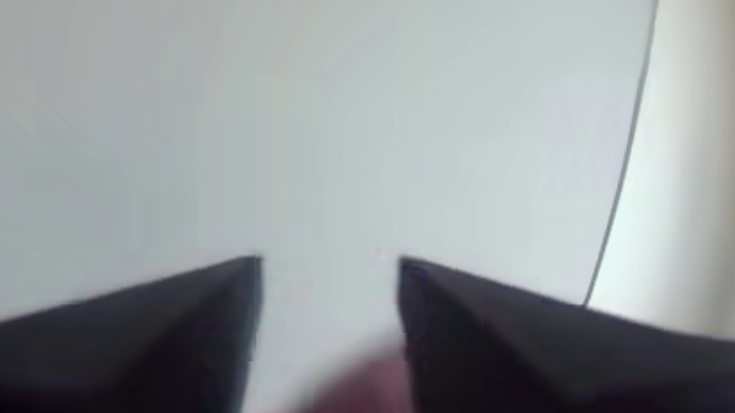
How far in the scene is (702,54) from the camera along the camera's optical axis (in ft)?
4.453

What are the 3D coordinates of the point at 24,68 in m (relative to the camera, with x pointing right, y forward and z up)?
(-0.351, 0.547, 0.132)

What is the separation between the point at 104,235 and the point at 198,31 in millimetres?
254

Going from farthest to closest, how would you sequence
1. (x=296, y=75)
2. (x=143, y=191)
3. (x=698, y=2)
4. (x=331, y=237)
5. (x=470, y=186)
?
(x=698, y=2) > (x=470, y=186) > (x=331, y=237) > (x=296, y=75) > (x=143, y=191)

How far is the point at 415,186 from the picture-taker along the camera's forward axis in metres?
0.888

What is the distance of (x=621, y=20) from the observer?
111.0 centimetres

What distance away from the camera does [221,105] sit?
0.687 meters

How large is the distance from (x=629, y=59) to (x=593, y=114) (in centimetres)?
16.5

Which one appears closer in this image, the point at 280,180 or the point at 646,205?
the point at 280,180

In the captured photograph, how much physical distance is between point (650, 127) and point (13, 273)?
48.66 inches

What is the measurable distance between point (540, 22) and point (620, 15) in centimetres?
26.2

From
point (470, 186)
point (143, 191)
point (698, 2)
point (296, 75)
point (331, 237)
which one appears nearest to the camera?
point (143, 191)

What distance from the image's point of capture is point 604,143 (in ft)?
3.782

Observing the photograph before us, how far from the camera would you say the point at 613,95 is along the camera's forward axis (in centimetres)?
114.1

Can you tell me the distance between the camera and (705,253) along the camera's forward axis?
63.99 inches

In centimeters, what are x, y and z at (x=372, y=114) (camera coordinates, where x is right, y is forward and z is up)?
(0.7, 81.2, 12.2)

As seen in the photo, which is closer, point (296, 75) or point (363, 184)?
point (296, 75)

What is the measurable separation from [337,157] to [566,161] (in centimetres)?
50.2

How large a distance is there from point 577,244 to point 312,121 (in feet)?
2.197

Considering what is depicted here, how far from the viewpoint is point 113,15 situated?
58.6 cm

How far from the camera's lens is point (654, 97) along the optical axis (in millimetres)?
1241

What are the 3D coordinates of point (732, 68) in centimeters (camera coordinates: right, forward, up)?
(104.5, 149.5, 35.0)

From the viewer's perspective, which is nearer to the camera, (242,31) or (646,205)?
(242,31)
